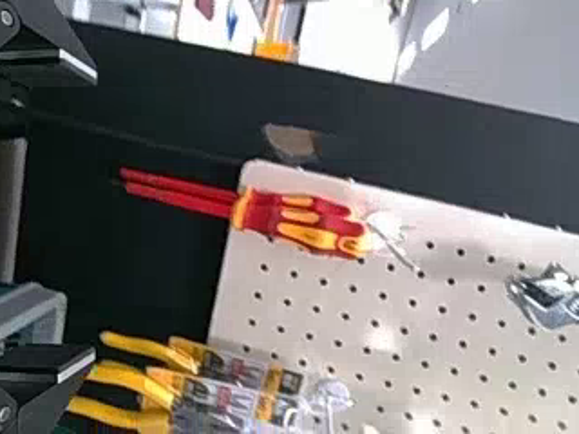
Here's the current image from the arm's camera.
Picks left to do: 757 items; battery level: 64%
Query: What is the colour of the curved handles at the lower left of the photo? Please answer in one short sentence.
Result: The curved handles are yellow.
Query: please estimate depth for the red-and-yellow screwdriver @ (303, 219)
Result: ~286 millimetres
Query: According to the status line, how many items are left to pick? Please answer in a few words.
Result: 757 items
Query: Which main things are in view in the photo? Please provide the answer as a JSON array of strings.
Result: ["screwdrivers", "perforated board", "packaged hand tools", "gripper fingers"]
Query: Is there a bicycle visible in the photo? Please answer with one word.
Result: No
